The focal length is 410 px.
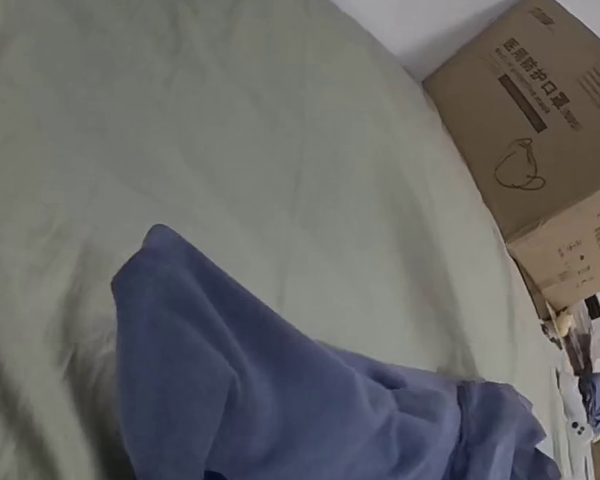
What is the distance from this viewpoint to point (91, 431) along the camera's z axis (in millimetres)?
115

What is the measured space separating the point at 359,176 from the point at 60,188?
280mm

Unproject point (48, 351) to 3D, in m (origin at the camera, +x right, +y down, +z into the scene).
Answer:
(-0.084, 0.037, 0.117)

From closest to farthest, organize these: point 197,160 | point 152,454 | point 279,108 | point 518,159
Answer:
point 152,454
point 197,160
point 279,108
point 518,159

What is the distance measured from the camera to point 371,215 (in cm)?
36.0

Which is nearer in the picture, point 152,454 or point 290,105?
point 152,454

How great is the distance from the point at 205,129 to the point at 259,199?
5.5 cm

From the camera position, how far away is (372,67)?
0.748m

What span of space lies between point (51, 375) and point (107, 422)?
1.00 inches

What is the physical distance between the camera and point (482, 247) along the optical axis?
2.112 feet

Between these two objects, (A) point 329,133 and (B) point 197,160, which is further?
(A) point 329,133

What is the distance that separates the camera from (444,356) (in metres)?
0.341

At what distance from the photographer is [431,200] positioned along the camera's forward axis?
1.751 ft

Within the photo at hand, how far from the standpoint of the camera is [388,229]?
374 millimetres

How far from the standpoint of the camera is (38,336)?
0.383 ft

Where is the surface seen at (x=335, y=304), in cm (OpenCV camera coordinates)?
(2.3, 3.9, 25.4)

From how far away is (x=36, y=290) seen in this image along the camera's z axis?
4.88 inches

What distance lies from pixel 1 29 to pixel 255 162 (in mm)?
176

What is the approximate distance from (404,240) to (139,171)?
0.878 feet

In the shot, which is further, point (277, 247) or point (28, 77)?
point (277, 247)

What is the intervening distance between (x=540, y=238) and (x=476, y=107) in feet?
1.282

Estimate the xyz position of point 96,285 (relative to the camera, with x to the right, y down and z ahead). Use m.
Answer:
(-0.077, 0.017, 0.143)

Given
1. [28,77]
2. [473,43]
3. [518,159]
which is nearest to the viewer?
[28,77]
